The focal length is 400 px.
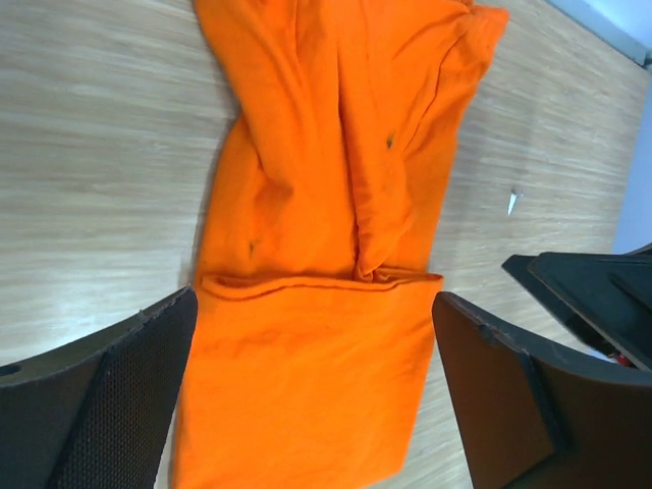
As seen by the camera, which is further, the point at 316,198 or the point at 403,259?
the point at 403,259

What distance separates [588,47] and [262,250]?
0.441m

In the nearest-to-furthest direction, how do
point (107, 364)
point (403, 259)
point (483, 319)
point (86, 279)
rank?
point (107, 364), point (483, 319), point (86, 279), point (403, 259)

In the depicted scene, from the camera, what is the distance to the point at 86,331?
20.2 cm

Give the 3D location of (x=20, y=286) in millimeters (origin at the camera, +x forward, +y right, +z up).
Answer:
(183, -141, -19)

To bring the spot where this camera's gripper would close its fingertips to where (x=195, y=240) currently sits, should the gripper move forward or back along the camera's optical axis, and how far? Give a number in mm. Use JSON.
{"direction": "forward", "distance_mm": 77}

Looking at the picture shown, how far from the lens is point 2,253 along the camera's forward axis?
17.6cm

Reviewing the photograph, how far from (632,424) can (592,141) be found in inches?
21.27

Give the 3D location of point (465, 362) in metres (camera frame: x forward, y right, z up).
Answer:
(0.116, 0.040, -0.034)

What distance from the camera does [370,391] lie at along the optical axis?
1.031 ft

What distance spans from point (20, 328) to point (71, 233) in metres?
0.050

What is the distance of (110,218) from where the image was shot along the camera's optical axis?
0.652 feet

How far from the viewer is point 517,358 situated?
0.283ft

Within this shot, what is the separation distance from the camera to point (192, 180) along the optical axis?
0.717 ft

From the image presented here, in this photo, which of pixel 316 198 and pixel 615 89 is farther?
pixel 615 89

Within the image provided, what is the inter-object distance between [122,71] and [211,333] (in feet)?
0.466

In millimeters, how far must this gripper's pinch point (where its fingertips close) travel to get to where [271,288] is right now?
97

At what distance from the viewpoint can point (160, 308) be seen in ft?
0.389

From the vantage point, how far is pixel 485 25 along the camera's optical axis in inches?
11.75

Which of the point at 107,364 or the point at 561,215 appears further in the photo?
the point at 561,215

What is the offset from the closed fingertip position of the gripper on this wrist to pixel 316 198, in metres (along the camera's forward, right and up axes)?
(0.099, -0.003, 0.048)

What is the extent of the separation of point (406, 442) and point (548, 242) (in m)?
0.292

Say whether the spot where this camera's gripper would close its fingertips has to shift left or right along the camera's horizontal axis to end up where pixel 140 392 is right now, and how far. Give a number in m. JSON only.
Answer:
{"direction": "left", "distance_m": 0.044}

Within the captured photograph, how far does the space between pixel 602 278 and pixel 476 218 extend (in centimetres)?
17.9

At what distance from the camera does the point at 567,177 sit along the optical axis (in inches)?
18.56

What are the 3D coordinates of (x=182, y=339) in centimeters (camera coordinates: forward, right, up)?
(13.2, -4.8, -3.1)

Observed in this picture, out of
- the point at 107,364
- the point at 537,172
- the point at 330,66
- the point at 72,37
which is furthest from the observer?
the point at 537,172
